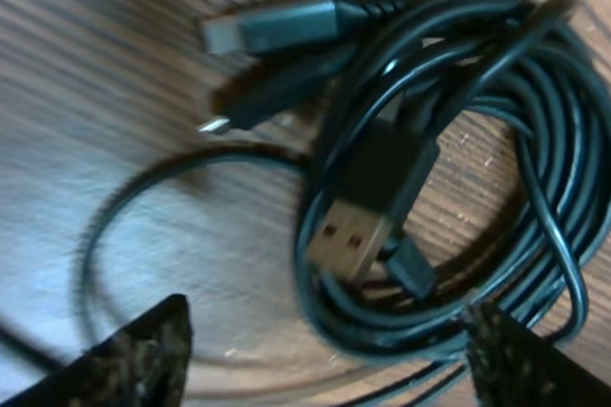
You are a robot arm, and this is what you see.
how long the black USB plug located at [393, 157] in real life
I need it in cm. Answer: 3.8 cm.
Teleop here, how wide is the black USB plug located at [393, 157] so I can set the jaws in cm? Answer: 1.9 cm.
